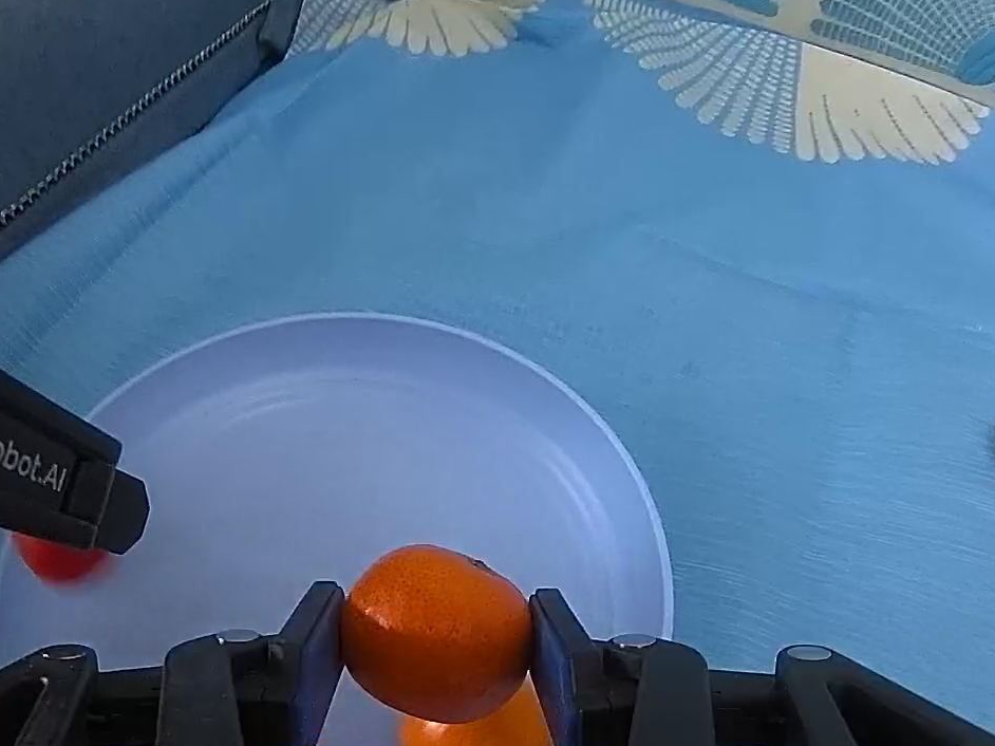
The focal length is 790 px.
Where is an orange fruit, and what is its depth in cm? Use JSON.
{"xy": [432, 628], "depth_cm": 12.2}
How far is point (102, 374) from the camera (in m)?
0.287
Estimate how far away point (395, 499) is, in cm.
24.5
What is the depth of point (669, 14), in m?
0.429
